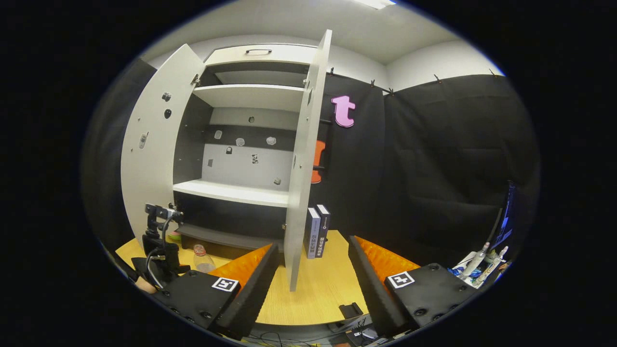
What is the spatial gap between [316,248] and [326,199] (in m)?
0.439

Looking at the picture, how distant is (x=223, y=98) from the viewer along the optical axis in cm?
55.2

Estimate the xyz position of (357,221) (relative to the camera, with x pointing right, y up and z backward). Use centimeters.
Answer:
(36.4, -37.8, -108.0)

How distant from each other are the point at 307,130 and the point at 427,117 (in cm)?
103.9

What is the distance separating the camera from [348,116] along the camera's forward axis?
1.023 metres

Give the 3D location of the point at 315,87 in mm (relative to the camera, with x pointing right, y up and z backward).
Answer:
(11, 192, -248)

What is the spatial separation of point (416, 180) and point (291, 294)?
99.7 cm

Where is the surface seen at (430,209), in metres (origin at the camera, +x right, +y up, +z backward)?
(0.748, -0.227, -0.726)

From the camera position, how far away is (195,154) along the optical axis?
618mm

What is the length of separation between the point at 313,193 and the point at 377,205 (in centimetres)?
50.8

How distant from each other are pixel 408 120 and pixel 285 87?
93.0 centimetres

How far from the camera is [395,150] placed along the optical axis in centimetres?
100.2

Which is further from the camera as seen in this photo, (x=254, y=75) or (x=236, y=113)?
(x=236, y=113)

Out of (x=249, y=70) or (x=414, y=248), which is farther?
(x=414, y=248)

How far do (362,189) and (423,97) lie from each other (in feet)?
3.145

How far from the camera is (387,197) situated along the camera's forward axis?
1.013 m

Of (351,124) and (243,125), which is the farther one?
(351,124)

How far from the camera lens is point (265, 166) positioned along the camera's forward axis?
30.71 inches

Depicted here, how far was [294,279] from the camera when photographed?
29.1 cm

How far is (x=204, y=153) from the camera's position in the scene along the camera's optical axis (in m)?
0.706

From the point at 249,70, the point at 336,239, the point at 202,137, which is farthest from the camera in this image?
the point at 336,239

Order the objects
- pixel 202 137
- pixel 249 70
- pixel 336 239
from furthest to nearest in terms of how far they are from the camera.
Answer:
pixel 336 239, pixel 202 137, pixel 249 70

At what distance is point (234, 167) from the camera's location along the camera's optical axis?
752 mm
